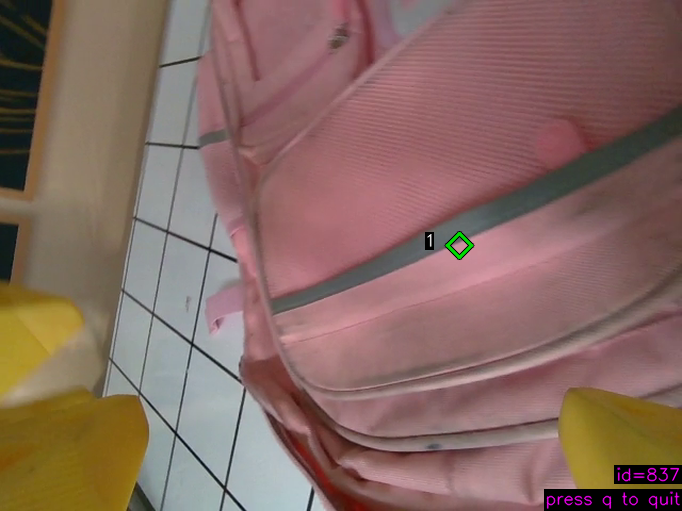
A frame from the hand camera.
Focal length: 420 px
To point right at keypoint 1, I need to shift 4.2 cm right and 0.7 cm up.
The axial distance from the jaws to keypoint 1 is 7.6 cm.
